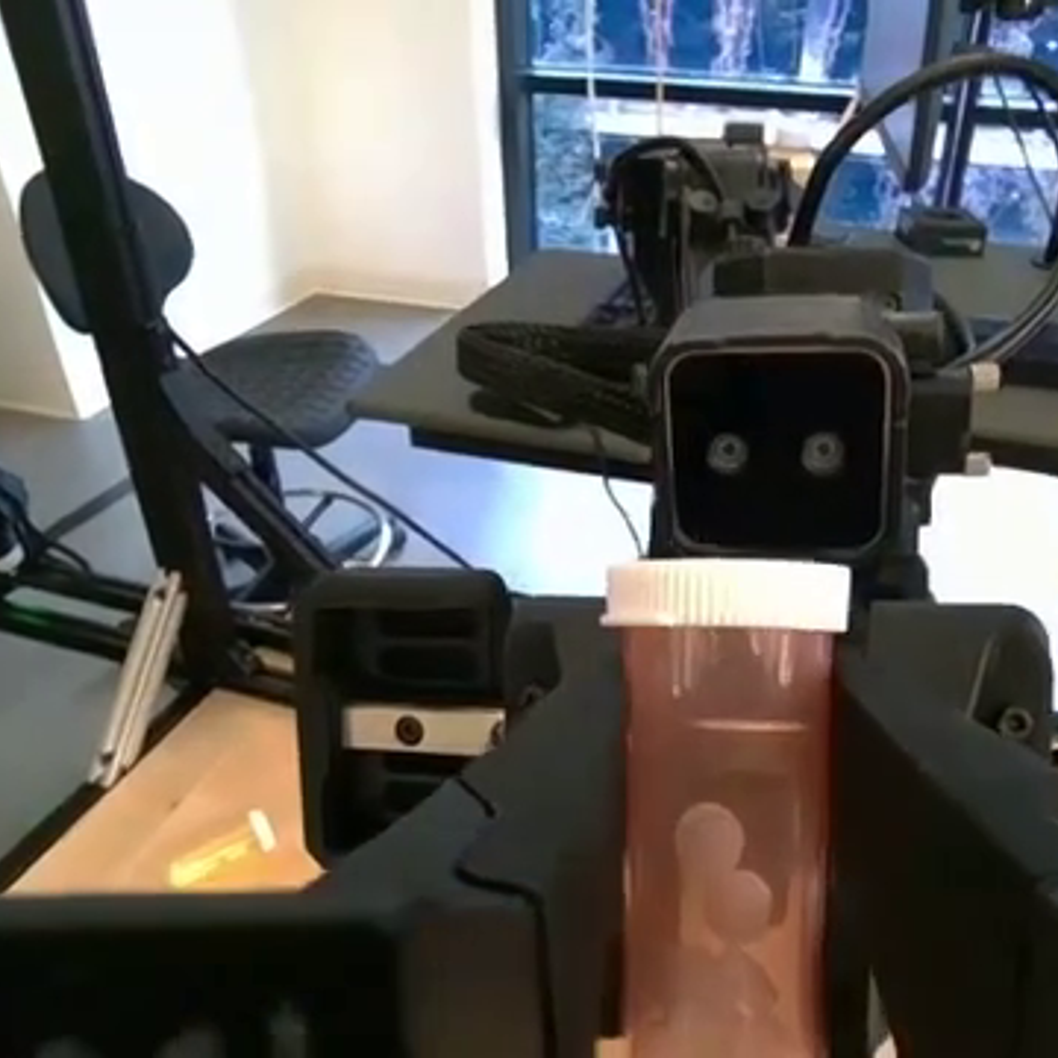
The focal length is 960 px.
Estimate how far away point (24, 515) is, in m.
0.820
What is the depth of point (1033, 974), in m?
0.061
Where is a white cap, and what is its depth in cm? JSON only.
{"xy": [674, 592], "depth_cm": 9.9}
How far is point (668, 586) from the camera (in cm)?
9.9
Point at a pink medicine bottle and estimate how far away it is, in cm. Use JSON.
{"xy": [727, 621], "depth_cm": 9.9}
